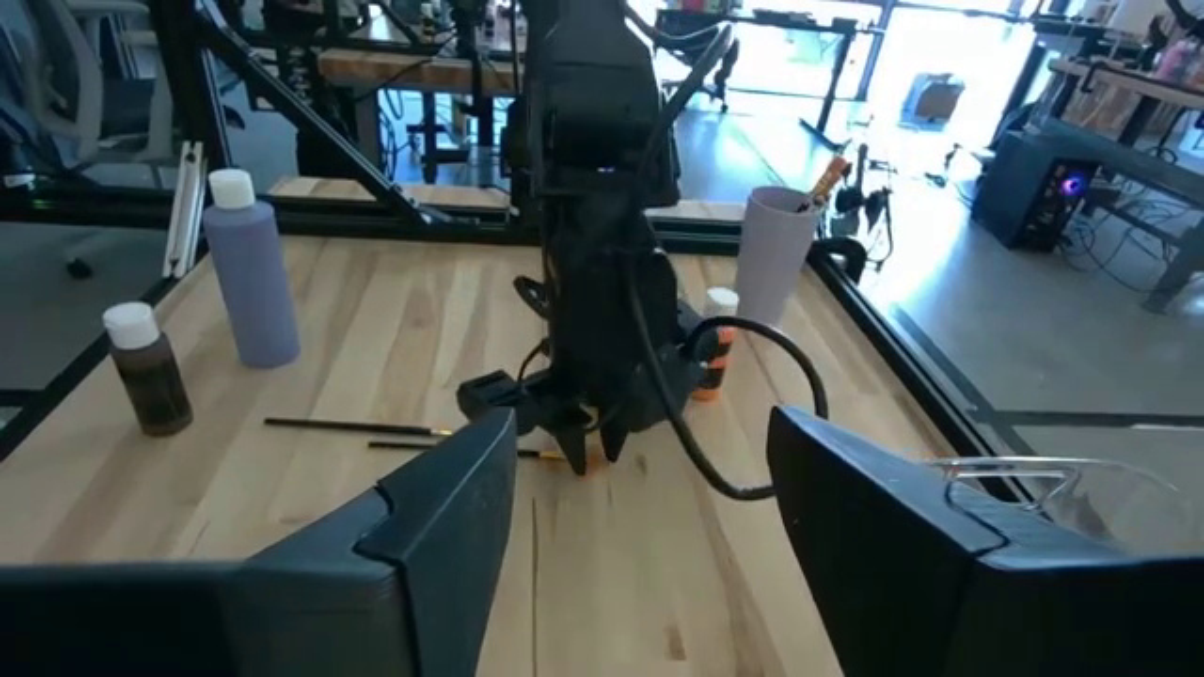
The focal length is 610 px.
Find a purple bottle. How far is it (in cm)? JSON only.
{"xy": [239, 219], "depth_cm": 45.4}
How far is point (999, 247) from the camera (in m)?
3.132
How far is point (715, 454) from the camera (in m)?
0.488
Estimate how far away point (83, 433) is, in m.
0.440
